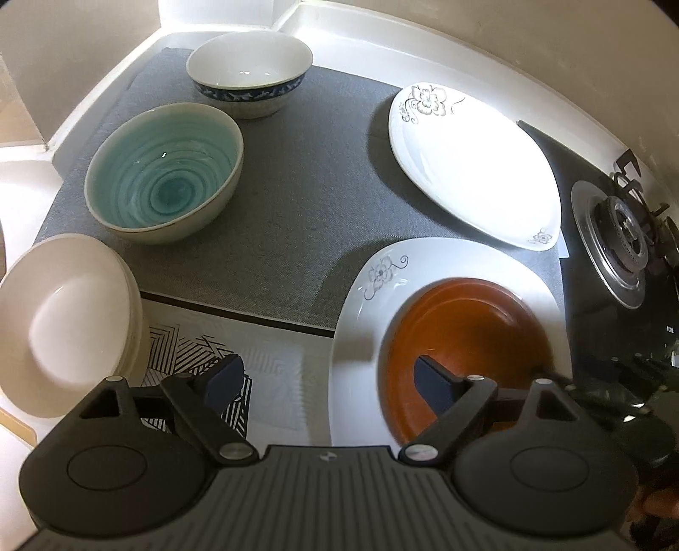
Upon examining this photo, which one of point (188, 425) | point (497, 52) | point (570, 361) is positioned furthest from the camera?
point (497, 52)

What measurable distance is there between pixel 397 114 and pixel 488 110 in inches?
5.61

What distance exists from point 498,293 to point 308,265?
0.479 ft

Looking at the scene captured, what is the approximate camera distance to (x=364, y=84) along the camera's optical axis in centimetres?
31.5

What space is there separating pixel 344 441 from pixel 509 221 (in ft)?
0.804

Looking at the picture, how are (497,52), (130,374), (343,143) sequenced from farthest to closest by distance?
(497,52) > (343,143) > (130,374)

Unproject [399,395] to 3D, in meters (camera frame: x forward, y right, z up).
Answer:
(0.191, 0.045, -0.071)

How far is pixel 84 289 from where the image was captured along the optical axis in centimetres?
16.8

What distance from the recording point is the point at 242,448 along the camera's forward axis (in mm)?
62

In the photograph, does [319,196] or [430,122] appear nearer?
[319,196]

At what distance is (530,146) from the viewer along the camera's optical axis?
298mm

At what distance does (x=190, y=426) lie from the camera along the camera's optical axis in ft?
0.225

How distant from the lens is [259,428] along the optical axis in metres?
0.180

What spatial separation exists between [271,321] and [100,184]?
0.540 ft

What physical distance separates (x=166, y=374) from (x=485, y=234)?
0.260 m

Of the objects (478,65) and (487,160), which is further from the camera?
(478,65)

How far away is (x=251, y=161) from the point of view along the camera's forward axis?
0.825 ft

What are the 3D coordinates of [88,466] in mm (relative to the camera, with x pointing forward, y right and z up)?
(44, -51, -38)

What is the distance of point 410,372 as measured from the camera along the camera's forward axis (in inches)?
7.76

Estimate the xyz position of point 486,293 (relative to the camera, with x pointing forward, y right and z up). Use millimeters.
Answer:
(217, 118, -7)

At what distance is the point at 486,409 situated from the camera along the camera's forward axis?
0.080 m

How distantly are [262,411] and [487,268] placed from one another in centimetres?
19.0

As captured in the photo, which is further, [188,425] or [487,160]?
[487,160]
